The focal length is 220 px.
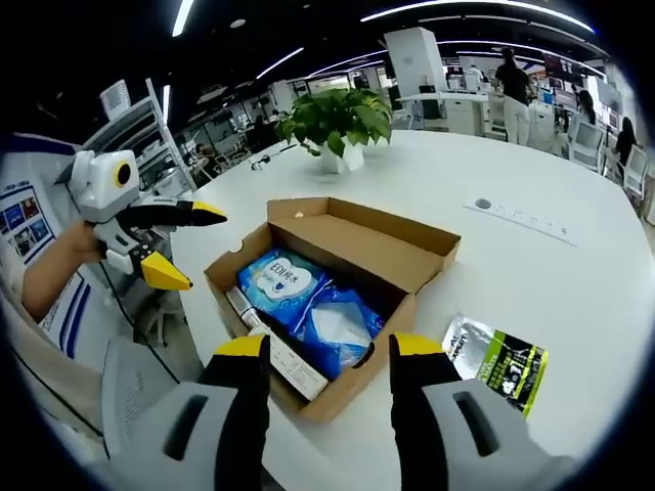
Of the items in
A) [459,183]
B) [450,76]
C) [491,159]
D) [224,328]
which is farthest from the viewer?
[450,76]

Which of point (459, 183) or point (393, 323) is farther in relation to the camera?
point (459, 183)

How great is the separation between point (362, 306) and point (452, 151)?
2.240 feet

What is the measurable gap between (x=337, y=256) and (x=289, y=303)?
98mm

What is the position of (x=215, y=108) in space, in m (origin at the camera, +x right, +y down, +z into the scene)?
(-3.340, -3.923, 4.833)

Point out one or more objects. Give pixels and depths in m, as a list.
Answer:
- open shoe box [337,292]: 0.270 m

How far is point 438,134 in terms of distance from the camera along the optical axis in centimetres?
81.3

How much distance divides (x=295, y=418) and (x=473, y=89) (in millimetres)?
5663

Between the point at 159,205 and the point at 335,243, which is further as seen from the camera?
the point at 335,243

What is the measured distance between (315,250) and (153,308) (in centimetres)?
207.9

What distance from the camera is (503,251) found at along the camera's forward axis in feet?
0.921

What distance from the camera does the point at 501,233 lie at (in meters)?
0.307

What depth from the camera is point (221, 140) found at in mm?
5274

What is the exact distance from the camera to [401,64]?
3.730m

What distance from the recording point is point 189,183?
68.15 inches

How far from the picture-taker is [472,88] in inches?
121.40

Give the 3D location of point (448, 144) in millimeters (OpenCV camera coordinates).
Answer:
(468, -379, 686)

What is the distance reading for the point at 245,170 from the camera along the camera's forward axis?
1242 millimetres
